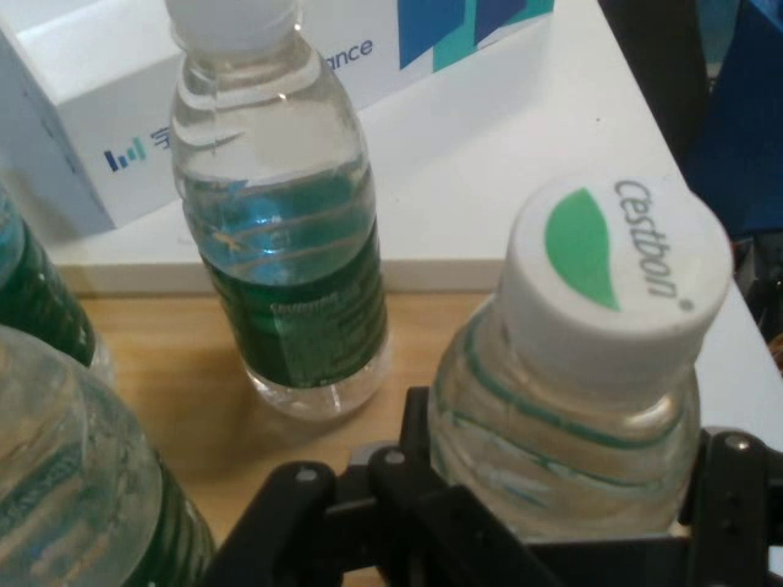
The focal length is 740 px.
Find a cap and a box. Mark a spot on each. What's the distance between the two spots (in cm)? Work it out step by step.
Cap: at (213, 27), depth: about 17.1 cm
Box: at (88, 66), depth: about 45.3 cm
Difference across the image: about 16.2 cm
Depth difference = 45.3 - 17.1 = 28.2 cm
Total distance = sqrt(difference across the image^2 + depth difference^2) = sqrt(16.2^2 + 28.2^2) = 32.5 cm
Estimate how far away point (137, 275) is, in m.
0.35
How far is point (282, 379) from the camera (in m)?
0.27
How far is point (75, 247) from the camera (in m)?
0.37
